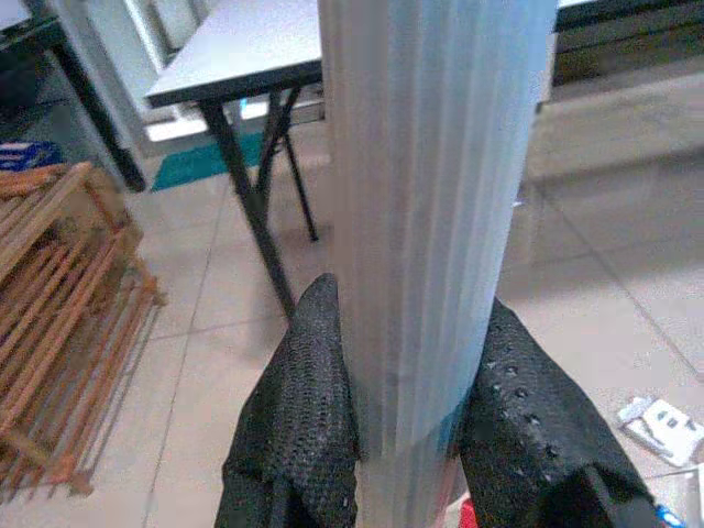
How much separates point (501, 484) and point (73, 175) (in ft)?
3.847

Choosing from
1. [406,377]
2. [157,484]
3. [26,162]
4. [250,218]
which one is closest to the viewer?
[406,377]

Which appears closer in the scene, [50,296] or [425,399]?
[425,399]

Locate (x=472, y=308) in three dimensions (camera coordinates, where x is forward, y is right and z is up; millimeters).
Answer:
(59, 15, -6)

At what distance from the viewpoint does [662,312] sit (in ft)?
3.248

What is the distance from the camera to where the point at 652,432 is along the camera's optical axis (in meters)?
0.790

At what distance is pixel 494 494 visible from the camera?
62 millimetres

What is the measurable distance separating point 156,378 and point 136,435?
0.146 meters

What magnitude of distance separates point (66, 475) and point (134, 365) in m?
0.323

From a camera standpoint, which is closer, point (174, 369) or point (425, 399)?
point (425, 399)

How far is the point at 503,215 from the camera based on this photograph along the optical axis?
0.056 m

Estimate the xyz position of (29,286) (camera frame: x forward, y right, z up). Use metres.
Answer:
(1.012, -0.744, -0.052)

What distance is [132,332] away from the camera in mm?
1173

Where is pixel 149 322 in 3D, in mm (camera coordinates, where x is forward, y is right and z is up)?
(1245, -578, -165)

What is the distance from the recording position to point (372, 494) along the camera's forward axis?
3.28 inches

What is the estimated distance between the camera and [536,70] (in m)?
0.055

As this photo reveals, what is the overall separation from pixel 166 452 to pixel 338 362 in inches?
40.98

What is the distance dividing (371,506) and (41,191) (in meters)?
1.140

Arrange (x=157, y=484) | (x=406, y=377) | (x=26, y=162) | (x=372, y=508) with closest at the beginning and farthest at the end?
(x=406, y=377), (x=372, y=508), (x=157, y=484), (x=26, y=162)

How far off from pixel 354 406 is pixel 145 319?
1.330 metres

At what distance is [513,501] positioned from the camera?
2.27 inches

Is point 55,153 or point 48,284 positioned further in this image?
point 55,153

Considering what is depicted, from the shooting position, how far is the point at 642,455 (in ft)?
2.565
